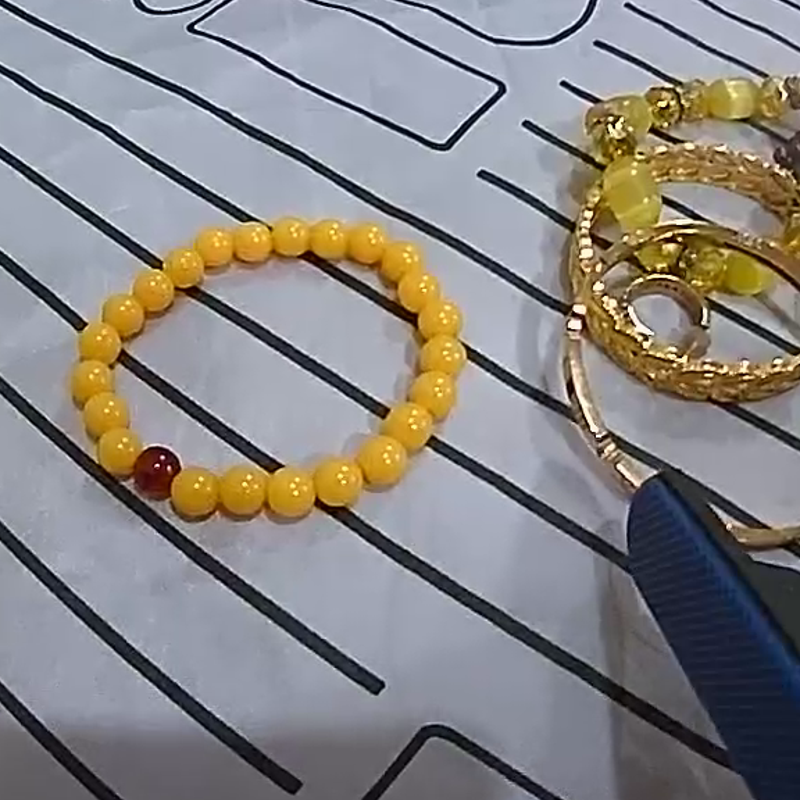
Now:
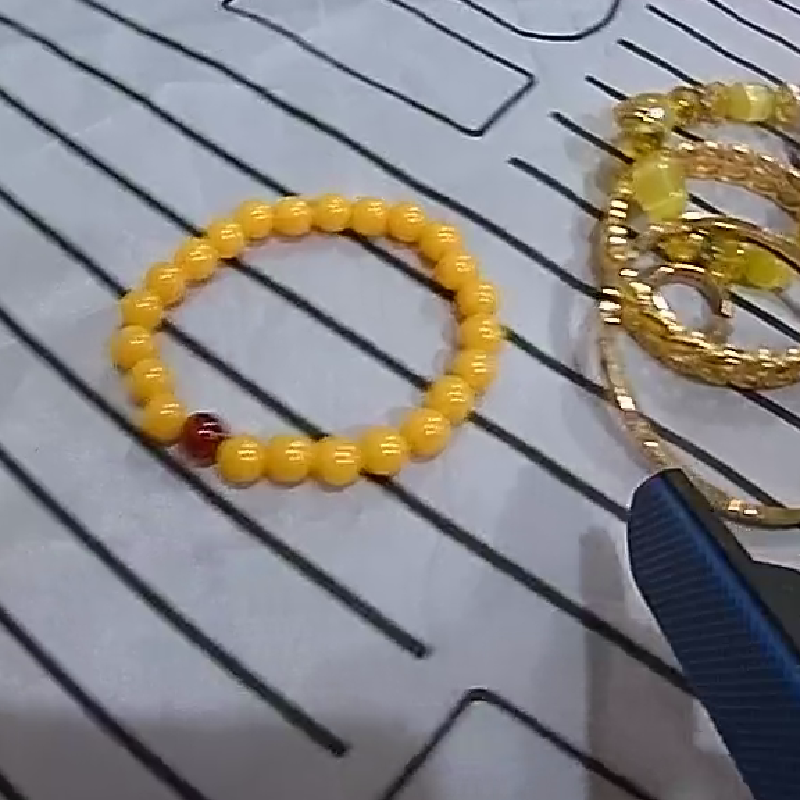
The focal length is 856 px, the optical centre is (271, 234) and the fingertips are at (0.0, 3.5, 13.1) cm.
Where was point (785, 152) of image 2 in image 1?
[769, 148]
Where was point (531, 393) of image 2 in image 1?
[494, 416]
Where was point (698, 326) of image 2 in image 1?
[674, 339]
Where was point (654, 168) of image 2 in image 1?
[625, 174]
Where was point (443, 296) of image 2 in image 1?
[405, 318]
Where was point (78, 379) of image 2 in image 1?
[37, 415]
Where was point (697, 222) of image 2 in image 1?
[674, 229]
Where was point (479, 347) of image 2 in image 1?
[440, 371]
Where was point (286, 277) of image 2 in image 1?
[245, 304]
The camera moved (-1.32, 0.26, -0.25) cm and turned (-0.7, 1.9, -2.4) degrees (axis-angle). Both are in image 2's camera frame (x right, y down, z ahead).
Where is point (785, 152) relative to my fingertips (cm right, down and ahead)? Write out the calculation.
In image 1: (769, 148)
Lens distortion: too large to triangulate
Depth ≈ 17.5 cm
Right of the camera ≈ 12.1 cm
Down from the camera ≈ -1.9 cm
Offset = (right, down, depth) - fingertips = (12.1, -1.9, 17.5) - (0.0, 3.5, 13.1) = (12.1, -5.4, 4.4) cm
If I closed now, would that point be between the fingertips? no
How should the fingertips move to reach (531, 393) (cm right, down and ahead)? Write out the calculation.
In image 1: (494, 416)
Lens distortion: small
With the camera's turn undone = (494, 416) rotated by (0.7, -1.9, 2.4) degrees = (456, 412)
Shift in x = 456 - 531 = -75 px
Pixels from centre = 456 - 271 = 185 px
Depth = (focal length · move right - pixels from centre · move ahead) / shift = (856 · (-1.32) - 185 · (-0.25)) / (-75) = (-1129.92 - (-46.25)) / (-75) = -1083.67 / (-75) = 14.4 cm
Right of the camera ≈ 4.6 cm
Down from the camera ≈ 2.8 cm
Offset = (right, down, depth) - fingertips = (4.6, 2.8, 14.4) - (0.0, 3.5, 13.1) = (4.6, -0.7, 1.3) cm
If I closed now, would that point be between the fingertips? maybe
